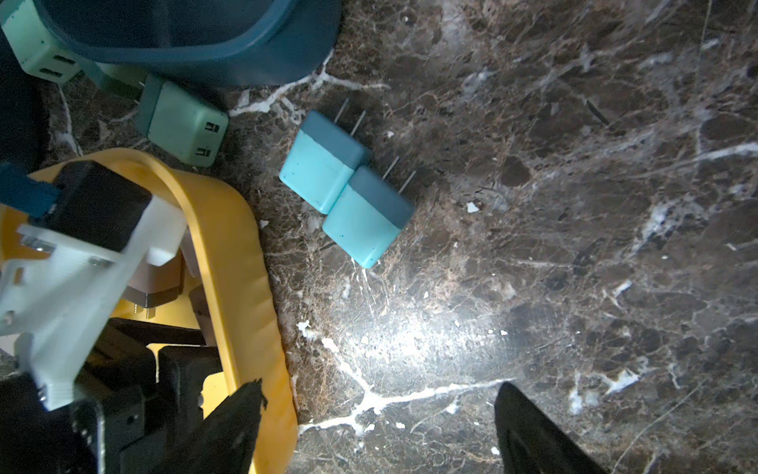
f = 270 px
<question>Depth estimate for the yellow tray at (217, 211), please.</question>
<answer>157 mm</answer>
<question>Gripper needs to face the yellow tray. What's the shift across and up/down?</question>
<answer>94 mm to the left / 32 mm up</answer>
